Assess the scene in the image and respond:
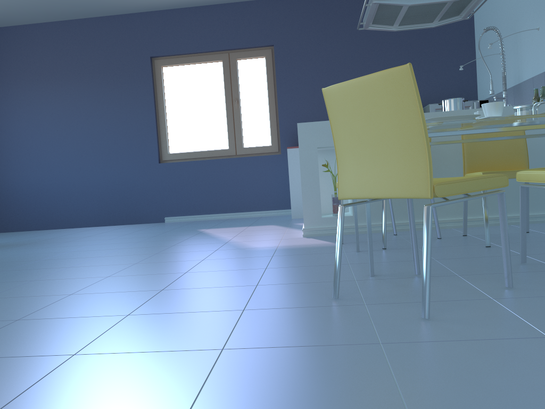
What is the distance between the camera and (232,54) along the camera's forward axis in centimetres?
554

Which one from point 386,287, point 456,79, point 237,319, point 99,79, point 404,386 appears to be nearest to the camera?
point 404,386

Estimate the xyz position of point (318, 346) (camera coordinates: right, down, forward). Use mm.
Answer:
(111, 346, 1152)

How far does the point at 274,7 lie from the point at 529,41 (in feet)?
8.97

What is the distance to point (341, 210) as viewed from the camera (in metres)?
1.58

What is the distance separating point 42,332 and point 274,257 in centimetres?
131

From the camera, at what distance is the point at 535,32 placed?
12.7 feet

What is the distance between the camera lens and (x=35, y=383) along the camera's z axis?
41.1 inches

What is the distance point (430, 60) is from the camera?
531 cm

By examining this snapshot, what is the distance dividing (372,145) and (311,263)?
98 centimetres

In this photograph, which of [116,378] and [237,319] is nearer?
[116,378]

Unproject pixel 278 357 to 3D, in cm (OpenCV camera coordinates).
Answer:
(1, 36, 110)

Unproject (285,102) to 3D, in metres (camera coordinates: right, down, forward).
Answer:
(0.15, -1.18, 5.48)

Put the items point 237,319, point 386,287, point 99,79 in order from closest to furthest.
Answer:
point 237,319 → point 386,287 → point 99,79

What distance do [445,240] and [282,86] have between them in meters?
3.29

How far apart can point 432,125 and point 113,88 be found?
4.73m

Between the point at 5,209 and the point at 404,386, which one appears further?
the point at 5,209

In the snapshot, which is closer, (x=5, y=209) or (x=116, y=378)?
(x=116, y=378)

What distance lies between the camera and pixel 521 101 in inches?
164

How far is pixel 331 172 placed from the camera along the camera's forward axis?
3.36 meters

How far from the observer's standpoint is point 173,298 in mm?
1756

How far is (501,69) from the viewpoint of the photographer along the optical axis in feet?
15.1

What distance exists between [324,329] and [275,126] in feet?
14.6
